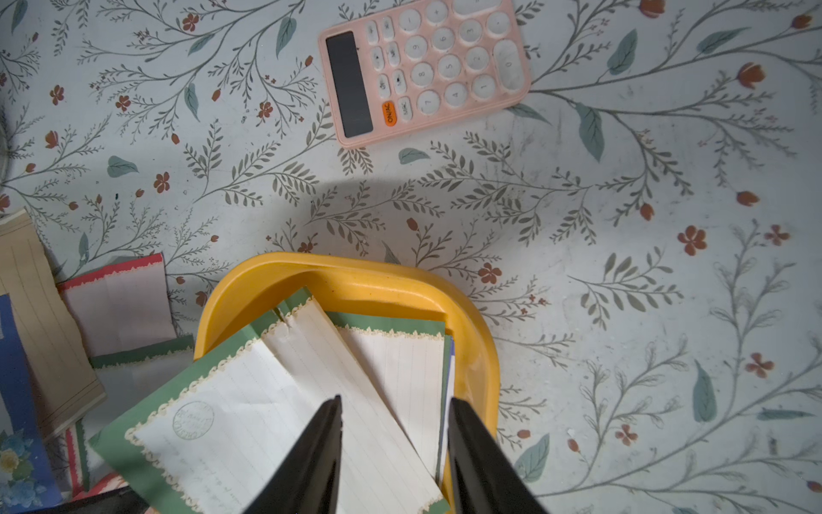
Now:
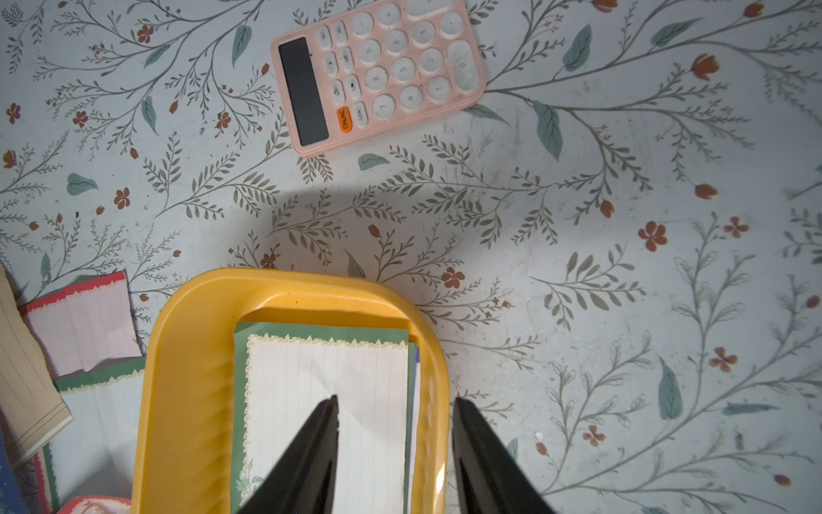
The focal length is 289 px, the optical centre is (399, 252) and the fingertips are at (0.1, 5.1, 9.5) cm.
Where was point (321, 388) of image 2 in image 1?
[357, 375]
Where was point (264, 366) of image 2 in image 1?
[301, 351]
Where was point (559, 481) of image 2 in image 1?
[590, 478]
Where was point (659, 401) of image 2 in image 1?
[694, 403]
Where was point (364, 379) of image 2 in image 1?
[399, 368]
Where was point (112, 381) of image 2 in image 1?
[147, 360]
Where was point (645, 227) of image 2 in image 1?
[685, 231]
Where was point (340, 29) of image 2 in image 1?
[387, 25]
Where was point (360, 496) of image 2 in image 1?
[391, 482]
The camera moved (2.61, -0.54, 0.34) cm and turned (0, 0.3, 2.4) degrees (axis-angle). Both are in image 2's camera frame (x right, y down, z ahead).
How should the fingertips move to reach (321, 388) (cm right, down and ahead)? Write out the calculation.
Same point in image 1: (357, 375)
Lens distortion: small
Without the rotation = (357, 375) rotated by (0, -0.3, -2.4) degrees = (361, 377)
Disparity in x = 361 − 321 = 40 px
Pixels from centre = 361 − 399 = -38 px
Depth = (focal length × move right − pixels from centre × move ahead) ÷ disparity = (289 × 2.61 − (-38) × 0.34) ÷ 40 = (754.29 − (-12.92)) ÷ 40 = 767.21 ÷ 40 = 19.2 cm
Right of the camera ≈ -5.2 cm
Down from the camera ≈ 8.4 cm
From the fingertips = (right, down, depth) − fingertips = (-5.2, 8.4, 19.2) − (0.1, 5.1, 9.5) = (-5.3, 3.3, 9.7) cm
Between the fingers? no
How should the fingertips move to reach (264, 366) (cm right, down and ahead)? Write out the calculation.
Same point in image 1: (301, 351)
Lens distortion: small
Without the rotation = (301, 351) rotated by (0, -0.3, -2.4) degrees = (304, 355)
Disparity in x = 304 − 264 = 40 px
Pixels from centre = 304 − 399 = -95 px
Depth = (focal length × move right − pixels from centre × move ahead) ÷ disparity = (289 × 2.61 − (-95) × 0.34) ÷ 40 = (754.29 − (-32.3)) ÷ 40 = 786.59 ÷ 40 = 19.7 cm
Right of the camera ≈ -9.2 cm
Down from the camera ≈ 7.2 cm
From the fingertips = (right, down, depth) − fingertips = (-9.2, 7.2, 19.7) − (0.1, 5.1, 9.5) = (-9.3, 2.1, 10.2) cm
Between the fingers? no
